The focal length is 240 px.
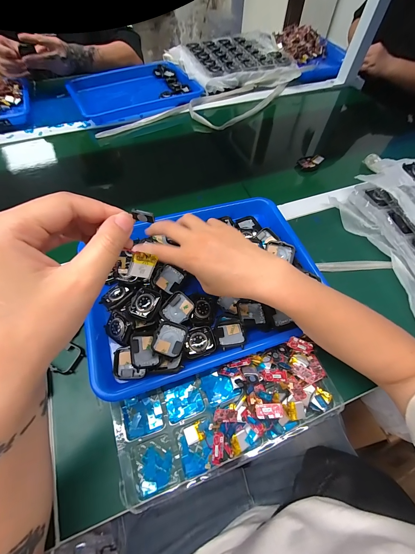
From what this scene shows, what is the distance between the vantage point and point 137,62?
2.522 ft

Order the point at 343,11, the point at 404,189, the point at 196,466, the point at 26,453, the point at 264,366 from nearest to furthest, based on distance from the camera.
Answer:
the point at 26,453 < the point at 196,466 < the point at 264,366 < the point at 404,189 < the point at 343,11

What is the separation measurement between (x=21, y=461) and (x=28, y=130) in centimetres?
70.9

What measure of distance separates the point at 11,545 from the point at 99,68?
1012 mm

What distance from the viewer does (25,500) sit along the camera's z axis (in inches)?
6.65

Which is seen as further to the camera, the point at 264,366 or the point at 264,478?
the point at 264,478

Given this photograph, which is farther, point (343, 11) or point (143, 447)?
point (343, 11)

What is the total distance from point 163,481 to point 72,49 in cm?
98.0

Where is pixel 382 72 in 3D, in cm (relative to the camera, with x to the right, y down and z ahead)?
(57.7, -67.4, 80.0)

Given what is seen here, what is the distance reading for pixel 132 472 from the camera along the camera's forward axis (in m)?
0.25

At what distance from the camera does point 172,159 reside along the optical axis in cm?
70.2

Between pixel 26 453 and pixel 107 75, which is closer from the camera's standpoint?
pixel 26 453

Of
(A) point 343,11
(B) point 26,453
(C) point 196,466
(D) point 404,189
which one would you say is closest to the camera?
(B) point 26,453

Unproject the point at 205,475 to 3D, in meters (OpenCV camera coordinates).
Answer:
(-0.002, 0.211, 0.258)

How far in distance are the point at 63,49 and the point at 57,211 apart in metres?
0.78

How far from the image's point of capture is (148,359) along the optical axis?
0.28 meters

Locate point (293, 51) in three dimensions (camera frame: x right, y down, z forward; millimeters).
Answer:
(280, -728, 784)

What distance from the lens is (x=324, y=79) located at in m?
0.74

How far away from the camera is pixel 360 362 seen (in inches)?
10.49

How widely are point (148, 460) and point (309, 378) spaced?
0.20m

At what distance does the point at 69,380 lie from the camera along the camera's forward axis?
304 mm

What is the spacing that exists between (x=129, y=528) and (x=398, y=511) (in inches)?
15.07

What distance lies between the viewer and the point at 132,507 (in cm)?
24.0
